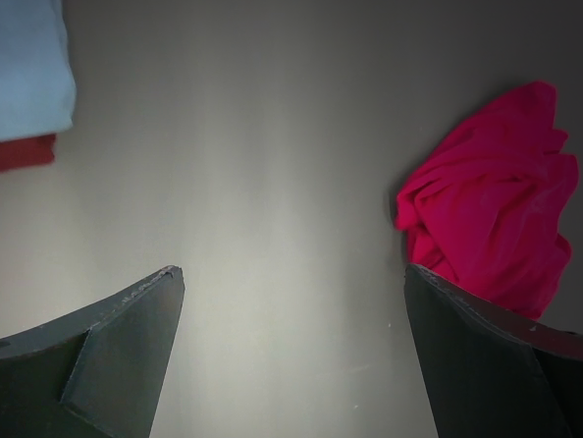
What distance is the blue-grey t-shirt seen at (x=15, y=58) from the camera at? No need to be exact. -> 24 centimeters, roughly.
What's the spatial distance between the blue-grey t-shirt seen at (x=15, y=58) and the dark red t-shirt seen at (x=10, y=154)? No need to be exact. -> Close to 8 centimeters.
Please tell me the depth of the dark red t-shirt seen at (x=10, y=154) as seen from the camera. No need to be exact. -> About 28 centimeters.
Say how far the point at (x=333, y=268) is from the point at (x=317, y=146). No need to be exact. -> approx 12 centimeters
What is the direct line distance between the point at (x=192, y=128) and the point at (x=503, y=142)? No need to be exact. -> approx 31 centimeters
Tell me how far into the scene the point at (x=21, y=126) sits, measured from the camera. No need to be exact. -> About 25 centimeters.
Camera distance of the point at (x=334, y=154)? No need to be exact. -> The camera is 38 centimeters from the point at (x=334, y=154).
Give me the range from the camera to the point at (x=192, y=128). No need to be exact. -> Close to 34 centimeters.
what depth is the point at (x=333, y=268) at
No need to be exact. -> Roughly 39 centimeters from the viewpoint.
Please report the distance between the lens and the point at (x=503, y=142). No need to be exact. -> Somewhere near 39 centimeters.
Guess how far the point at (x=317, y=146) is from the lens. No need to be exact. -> It's roughly 38 centimeters from the lens.
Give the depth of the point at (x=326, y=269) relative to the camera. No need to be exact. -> Close to 39 centimeters.
